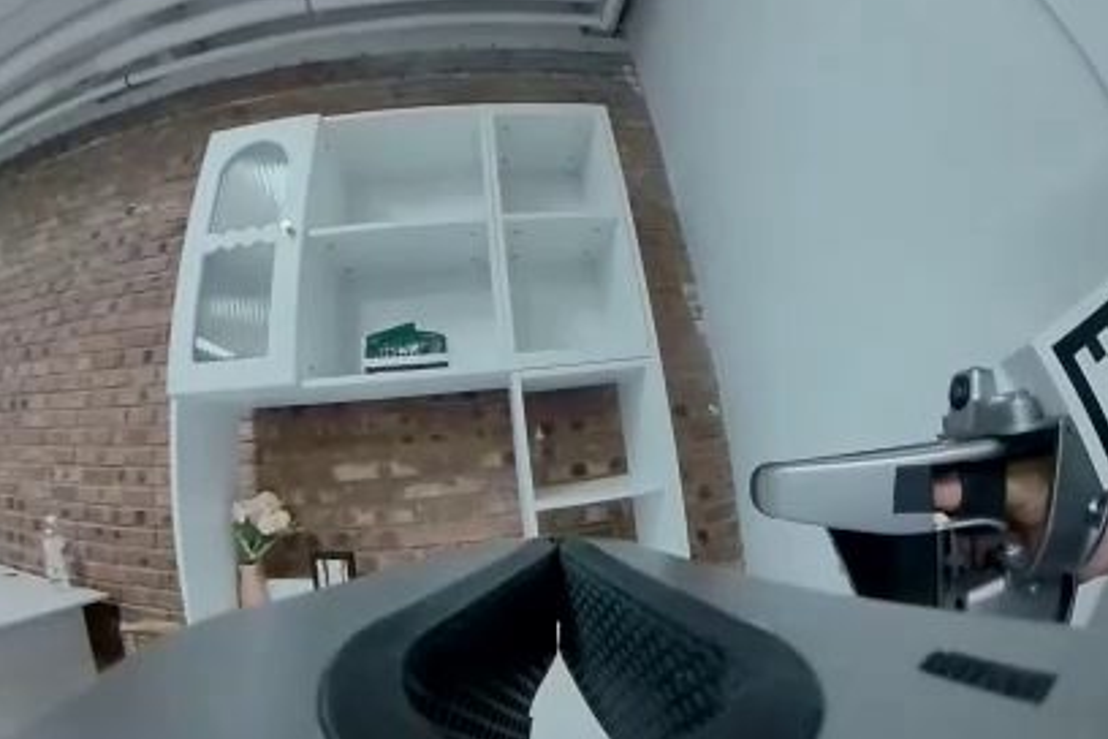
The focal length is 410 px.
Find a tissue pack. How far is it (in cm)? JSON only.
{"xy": [403, 351], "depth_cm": 75.0}
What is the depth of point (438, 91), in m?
1.272
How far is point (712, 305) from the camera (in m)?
1.147
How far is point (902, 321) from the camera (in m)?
0.563
